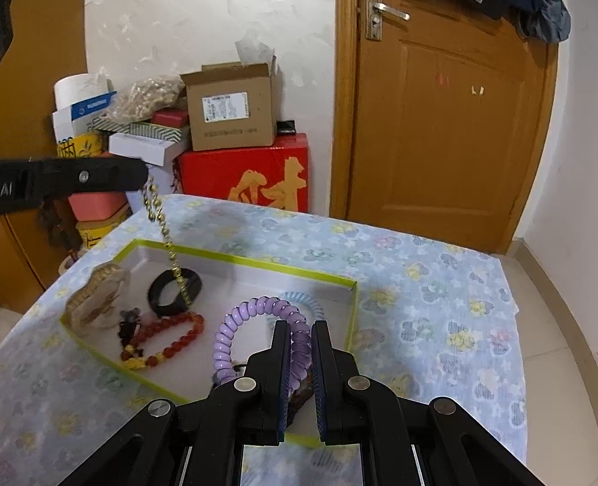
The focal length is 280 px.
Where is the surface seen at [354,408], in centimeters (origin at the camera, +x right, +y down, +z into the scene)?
(1.6, 4.7, 6.9)

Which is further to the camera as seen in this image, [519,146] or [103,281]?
[519,146]

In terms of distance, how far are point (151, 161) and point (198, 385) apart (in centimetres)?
67.9

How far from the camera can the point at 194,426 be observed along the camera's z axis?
62 millimetres

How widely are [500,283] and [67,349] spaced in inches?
20.56

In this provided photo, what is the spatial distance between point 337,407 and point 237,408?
2.8cm

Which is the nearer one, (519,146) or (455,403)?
(455,403)

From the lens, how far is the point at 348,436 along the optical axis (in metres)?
0.063

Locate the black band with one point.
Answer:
[174,293]

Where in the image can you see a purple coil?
(250, 318)

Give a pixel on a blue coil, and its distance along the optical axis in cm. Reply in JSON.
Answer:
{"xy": [304, 299], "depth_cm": 26.7}

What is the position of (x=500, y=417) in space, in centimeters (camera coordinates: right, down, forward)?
(17.4, 14.5, 15.5)

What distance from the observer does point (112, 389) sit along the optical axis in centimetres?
18.3

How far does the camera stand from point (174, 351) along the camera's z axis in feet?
0.713

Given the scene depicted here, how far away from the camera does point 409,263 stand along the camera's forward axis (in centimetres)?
32.1

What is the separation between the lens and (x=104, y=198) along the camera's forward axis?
732 mm

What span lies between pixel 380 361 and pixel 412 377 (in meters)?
0.032

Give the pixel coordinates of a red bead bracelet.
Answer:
[174, 336]

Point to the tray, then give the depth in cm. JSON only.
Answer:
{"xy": [352, 304], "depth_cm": 24.4}

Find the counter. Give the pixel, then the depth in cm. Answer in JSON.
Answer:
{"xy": [435, 299], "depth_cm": 27.1}

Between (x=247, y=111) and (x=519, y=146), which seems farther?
(x=519, y=146)

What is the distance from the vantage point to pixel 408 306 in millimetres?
266

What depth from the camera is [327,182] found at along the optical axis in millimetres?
1004
